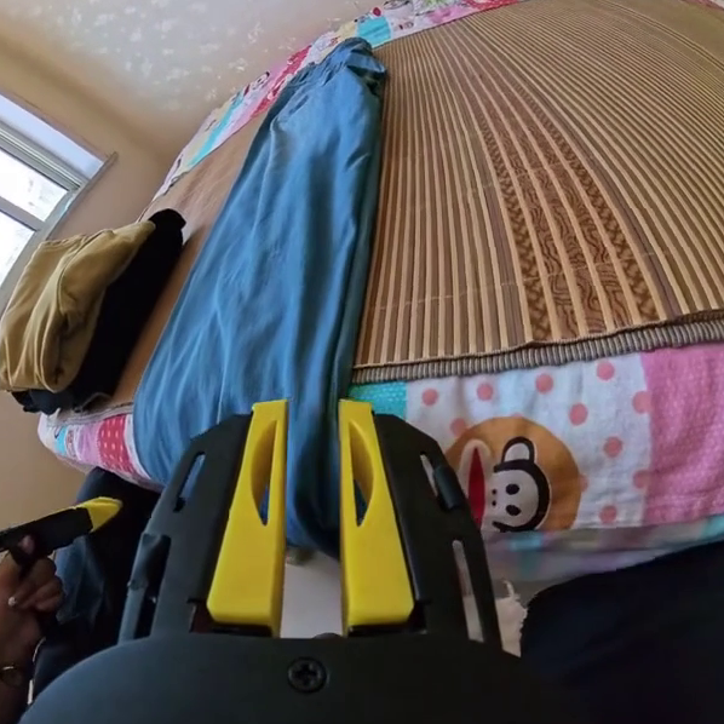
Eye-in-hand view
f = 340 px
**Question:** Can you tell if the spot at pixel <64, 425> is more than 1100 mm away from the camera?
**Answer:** no

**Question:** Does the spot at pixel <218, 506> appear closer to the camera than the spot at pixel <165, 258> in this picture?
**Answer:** yes

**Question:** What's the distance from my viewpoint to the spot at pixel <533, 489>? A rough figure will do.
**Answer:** about 140 mm

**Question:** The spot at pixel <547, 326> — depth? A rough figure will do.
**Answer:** about 155 mm

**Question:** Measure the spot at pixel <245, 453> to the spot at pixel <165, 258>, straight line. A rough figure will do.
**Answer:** about 534 mm

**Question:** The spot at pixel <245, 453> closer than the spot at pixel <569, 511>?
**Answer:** yes

